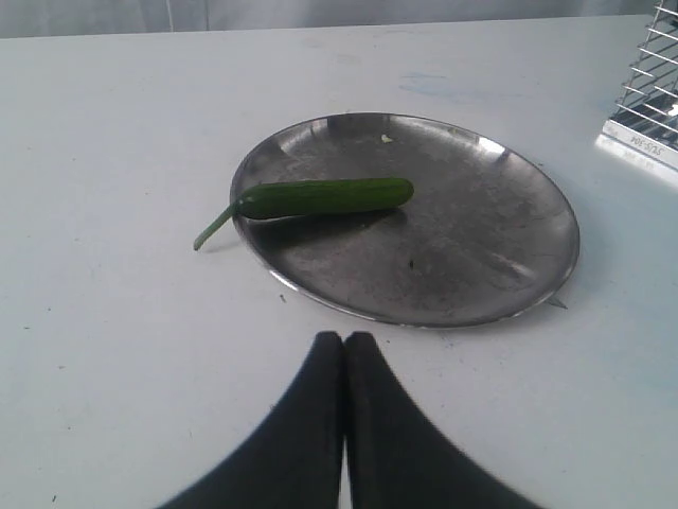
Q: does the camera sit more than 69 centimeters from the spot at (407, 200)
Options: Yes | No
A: No
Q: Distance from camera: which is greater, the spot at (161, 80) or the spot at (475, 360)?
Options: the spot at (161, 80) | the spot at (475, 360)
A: the spot at (161, 80)
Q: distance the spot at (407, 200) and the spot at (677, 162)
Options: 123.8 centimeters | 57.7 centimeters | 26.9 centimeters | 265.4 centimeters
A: 26.9 centimeters
